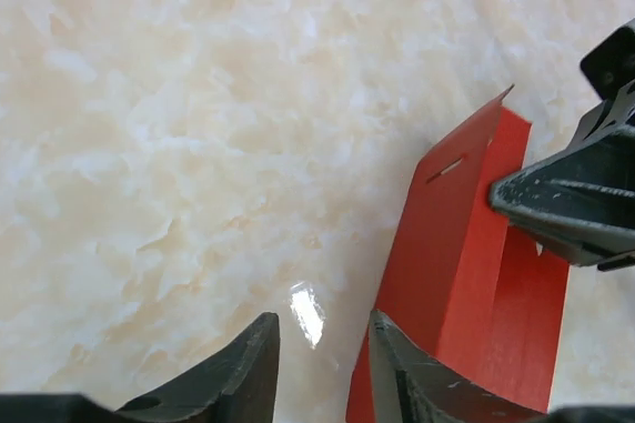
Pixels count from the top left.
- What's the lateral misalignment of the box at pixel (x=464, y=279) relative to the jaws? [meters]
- Right by 0.067m
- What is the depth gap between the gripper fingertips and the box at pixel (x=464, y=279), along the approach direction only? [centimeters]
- About 4.6cm
